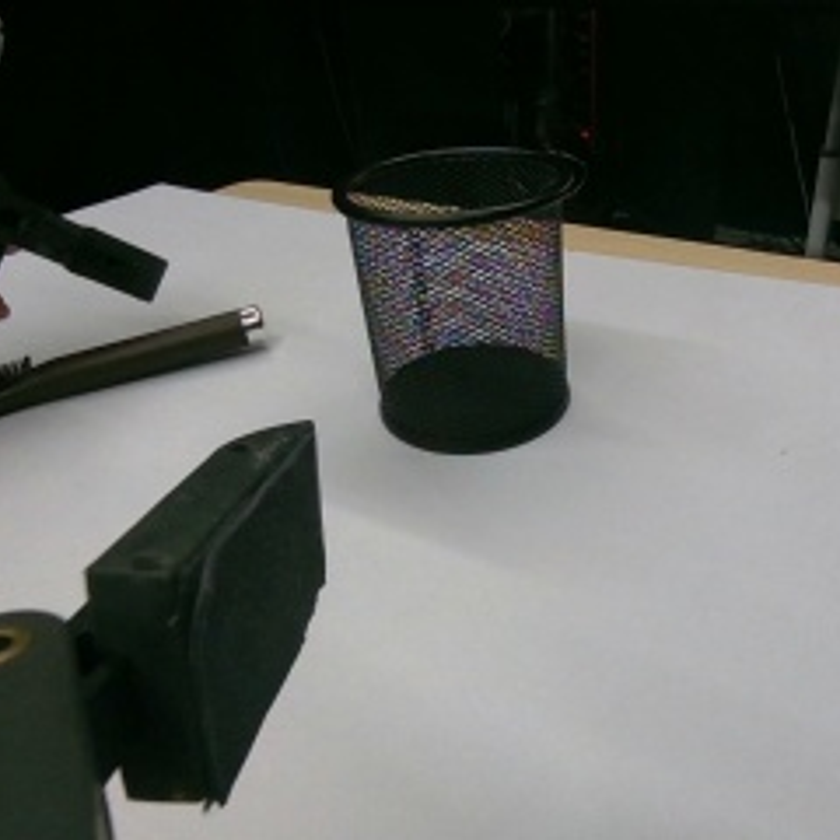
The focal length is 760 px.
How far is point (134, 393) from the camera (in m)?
0.358
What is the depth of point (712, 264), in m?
0.504
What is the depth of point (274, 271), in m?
0.478
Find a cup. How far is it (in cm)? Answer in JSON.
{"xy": [435, 288], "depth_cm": 26.6}
